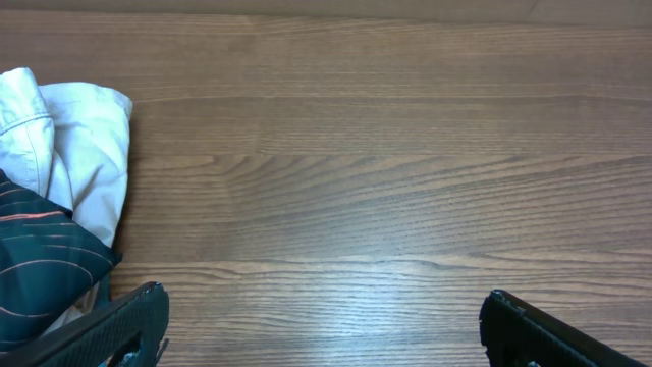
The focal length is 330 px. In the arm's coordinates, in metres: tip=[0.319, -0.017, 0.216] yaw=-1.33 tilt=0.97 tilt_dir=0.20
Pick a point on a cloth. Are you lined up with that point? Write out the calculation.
Cloth: at (64, 120)
Going straight down, the gripper lands at: (308, 346)
Gap right in the image: about -0.243 m
Gap up in the image: about 0.188 m
Image right, in the arm's axes = (cos(yaw), sin(yaw)) = (cos(-1.33), sin(-1.33)) = (0.238, -0.971)
Image up, in the arm's axes = (-sin(yaw), cos(yaw)) = (0.971, 0.238)
Move = gap right * image right + gap up * image up = -0.243 * (0.238, -0.971) + 0.188 * (0.971, 0.238) = (0.125, 0.281) m
New position = tip + move = (0.319, -0.017) + (0.125, 0.281) = (0.444, 0.264) m
Length of the move = sqrt(0.125^2 + 0.281^2) = 0.308 m
Lined up (within 0.02 m)? 0.308 >= 0.02, so no
